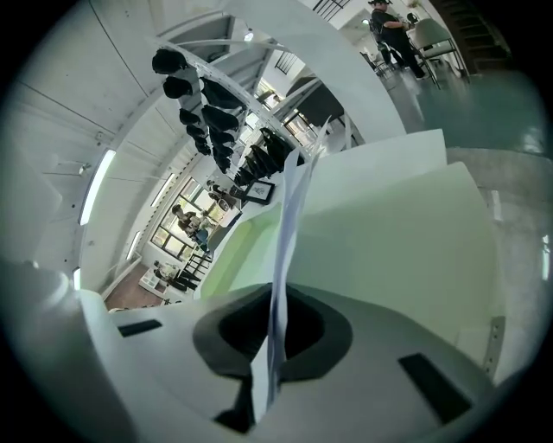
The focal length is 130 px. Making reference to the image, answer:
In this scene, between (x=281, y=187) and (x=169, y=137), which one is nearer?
(x=281, y=187)

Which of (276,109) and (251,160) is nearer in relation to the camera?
(276,109)

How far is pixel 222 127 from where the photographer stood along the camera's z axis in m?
0.668

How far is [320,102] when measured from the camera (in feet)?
2.586

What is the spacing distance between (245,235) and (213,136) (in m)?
0.924

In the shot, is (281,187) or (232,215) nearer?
(281,187)

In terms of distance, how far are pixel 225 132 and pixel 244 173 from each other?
574mm

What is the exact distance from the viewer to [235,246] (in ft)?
1.312

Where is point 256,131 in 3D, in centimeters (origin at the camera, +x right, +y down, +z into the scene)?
(-10.5, -47.3, 61.8)

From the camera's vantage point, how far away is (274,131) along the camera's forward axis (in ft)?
1.726

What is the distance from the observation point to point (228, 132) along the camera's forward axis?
0.873 meters

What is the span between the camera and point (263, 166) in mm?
806

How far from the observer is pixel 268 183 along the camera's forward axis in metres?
0.594

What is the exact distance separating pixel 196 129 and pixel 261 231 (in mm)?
1492

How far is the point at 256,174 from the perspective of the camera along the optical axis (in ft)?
3.398

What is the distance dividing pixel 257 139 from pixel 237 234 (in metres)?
0.587

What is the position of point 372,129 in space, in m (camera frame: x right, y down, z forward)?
(0.597, -0.552, 0.594)
